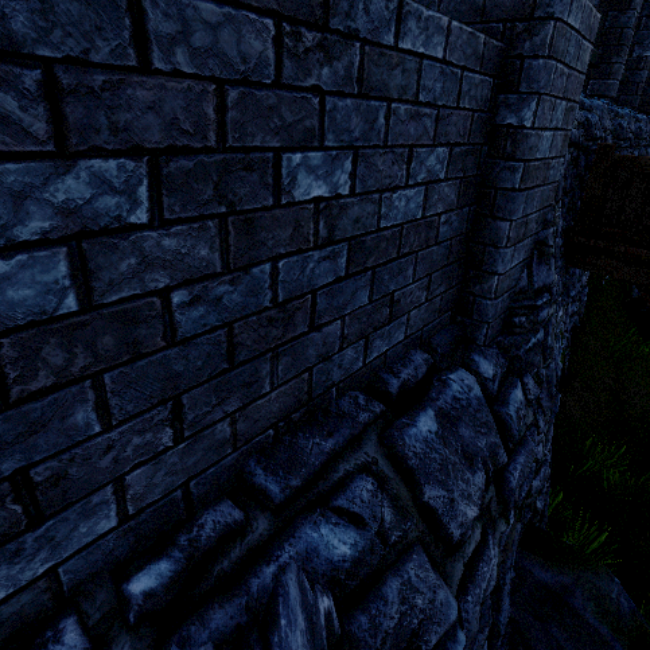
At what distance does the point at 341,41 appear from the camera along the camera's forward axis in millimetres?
1437

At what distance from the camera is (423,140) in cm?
205

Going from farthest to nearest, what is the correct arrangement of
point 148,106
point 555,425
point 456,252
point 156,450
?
point 555,425 → point 456,252 → point 156,450 → point 148,106

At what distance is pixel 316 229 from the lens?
5.50 ft

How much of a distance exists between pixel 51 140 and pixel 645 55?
11693 millimetres

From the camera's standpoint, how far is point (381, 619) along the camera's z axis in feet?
5.81

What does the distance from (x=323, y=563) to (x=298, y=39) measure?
1.84 metres

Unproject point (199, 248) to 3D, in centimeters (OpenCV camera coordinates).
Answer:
(-38, -23, 130)

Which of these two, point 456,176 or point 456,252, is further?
point 456,252

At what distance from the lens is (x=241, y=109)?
124 cm

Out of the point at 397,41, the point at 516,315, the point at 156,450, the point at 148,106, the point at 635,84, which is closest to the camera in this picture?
the point at 148,106

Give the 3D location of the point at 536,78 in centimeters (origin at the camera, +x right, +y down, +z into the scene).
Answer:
(122, -142, 236)

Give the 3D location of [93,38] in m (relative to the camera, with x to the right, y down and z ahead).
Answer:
(-0.50, -0.62, 0.91)

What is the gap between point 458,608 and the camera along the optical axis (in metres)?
2.35

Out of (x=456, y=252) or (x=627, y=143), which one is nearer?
(x=456, y=252)

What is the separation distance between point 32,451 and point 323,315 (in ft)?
3.67

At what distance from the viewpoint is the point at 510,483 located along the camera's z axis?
2.90 meters

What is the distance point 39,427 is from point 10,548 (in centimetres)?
34

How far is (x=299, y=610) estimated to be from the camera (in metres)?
1.51

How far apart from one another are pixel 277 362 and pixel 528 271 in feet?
8.08

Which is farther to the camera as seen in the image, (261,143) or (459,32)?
(459,32)

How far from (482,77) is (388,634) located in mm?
2740

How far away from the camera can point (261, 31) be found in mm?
1201
